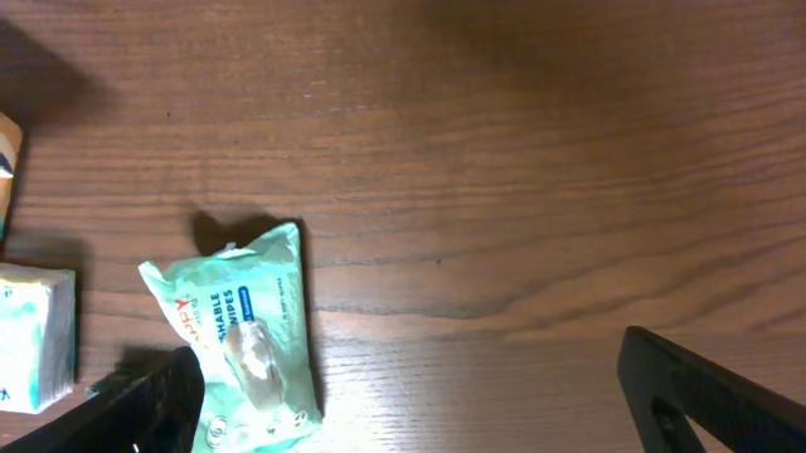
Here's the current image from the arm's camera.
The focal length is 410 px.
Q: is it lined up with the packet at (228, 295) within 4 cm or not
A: no
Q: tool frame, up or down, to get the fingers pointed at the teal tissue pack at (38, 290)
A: down
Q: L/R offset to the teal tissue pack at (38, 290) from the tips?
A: 18.3 cm left
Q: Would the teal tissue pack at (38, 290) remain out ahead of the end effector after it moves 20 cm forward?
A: no
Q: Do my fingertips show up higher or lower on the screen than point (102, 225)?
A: lower
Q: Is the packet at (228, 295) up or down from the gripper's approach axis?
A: down
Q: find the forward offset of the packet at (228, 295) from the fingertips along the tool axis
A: 9.2 cm
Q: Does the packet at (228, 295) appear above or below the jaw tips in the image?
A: above
